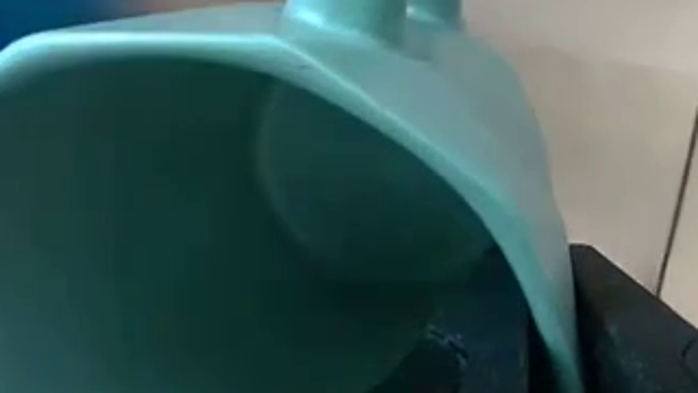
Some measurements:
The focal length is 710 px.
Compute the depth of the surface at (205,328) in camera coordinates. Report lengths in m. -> ~0.136 m.
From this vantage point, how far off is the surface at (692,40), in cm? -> ~19.7 cm.
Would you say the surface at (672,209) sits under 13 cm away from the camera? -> No.
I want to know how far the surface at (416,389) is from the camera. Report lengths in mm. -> ~64 mm.
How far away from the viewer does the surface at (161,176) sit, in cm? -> ~13.0 cm.
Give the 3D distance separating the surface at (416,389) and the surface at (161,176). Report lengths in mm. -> ~79 mm.
